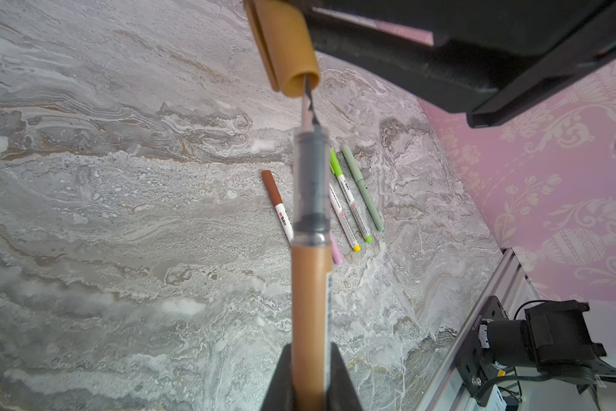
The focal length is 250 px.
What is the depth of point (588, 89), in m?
0.48
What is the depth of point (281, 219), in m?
0.29
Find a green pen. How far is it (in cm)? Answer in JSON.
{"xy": [350, 159], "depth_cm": 39.2}
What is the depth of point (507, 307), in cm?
51.2
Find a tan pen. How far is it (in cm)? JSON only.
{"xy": [311, 248], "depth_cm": 6.7}
